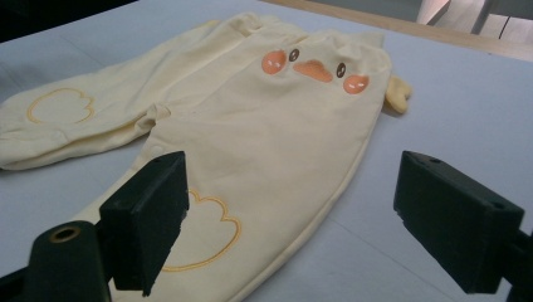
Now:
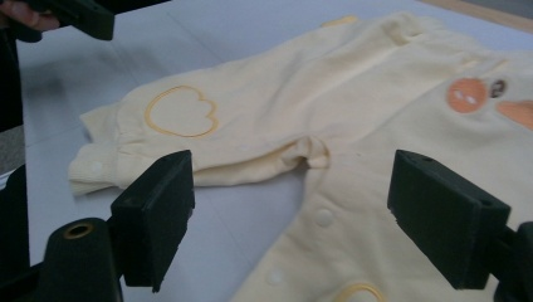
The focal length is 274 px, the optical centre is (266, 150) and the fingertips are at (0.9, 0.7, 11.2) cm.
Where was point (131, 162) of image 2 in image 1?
[10, 146]
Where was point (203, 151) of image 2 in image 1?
[74, 129]
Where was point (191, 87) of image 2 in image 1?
[72, 88]
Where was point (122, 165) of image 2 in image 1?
[2, 149]
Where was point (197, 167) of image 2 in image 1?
[69, 141]
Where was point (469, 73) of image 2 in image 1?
[279, 47]
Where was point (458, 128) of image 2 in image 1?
[268, 85]
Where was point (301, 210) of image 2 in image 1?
[141, 150]
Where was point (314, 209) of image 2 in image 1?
[150, 147]
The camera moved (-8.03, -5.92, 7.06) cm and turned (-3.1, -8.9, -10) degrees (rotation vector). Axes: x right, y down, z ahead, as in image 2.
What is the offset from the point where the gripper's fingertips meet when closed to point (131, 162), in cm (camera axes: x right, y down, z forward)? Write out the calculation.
Match in image 1: (10, 146)
Lens distortion: small
Without the rotation = (10, 146) rotated by (3.1, 8.9, 10) degrees = (84, 96)
Disparity in y = 96 - 162 = -66 px
Pixels from centre = 96 - 150 = -54 px
Depth = (focal length · move down - pixels from centre · move ahead) / disparity = (274 · (-5.92) - (-54) · 7.06) / (-66) = (-1622.08 - (-381.24)) / (-66) = -1240.84 / (-66) = 18.8 cm
Right of the camera = (x - centre x) · depth / focal length = (131 - 266) · 18.8 / 274 = -9.3 cm
Down from the camera = (y - centre y) · depth / focal length = (162 - 150) · 18.8 / 274 = 0.8 cm
Offset = (right, down, depth) - fingertips = (-9.3, 0.8, 18.8) - (0.9, 0.7, 11.2) = (-10.2, 0.1, 7.6) cm
Between the fingers? no
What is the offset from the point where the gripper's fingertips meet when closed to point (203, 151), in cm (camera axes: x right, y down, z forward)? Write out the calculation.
Match in image 1: (74, 129)
Lens distortion: small
Without the rotation = (74, 129) rotated by (3.1, 8.9, 10) degrees = (137, 90)
Disparity in x = 137 - 203 = -66 px
Pixels from centre = 137 - 266 = -129 px
Depth = (focal length · move right - pixels from centre · move ahead) / disparity = (274 · (-8.03) - (-129) · 7.06) / (-66) = (-2200.22 - (-910.74)) / (-66) = -1289.48 / (-66) = 19.5 cm
Right of the camera = (x - centre x) · depth / focal length = (203 - 266) · 19.5 / 274 = -4.5 cm
Down from the camera = (y - centre y) · depth / focal length = (151 - 150) · 19.5 / 274 = 0.1 cm
Offset = (right, down, depth) - fingertips = (-4.5, 0.1, 19.5) - (0.9, 0.7, 11.2) = (-5.4, -0.6, 8.3) cm
Between the fingers? no
